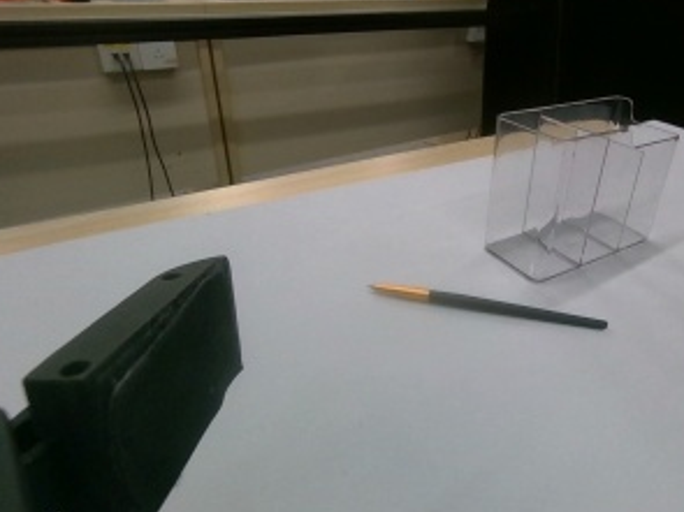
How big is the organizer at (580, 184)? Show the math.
Real span: about 12.9 cm
Edges: (572, 269), (590, 101)
Span in pixels = sqrt((590 - 572)^2 + (269 - 101)^2) = 169 px
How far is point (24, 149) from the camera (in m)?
1.194
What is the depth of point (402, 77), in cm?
177.3
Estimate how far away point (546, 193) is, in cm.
31.2
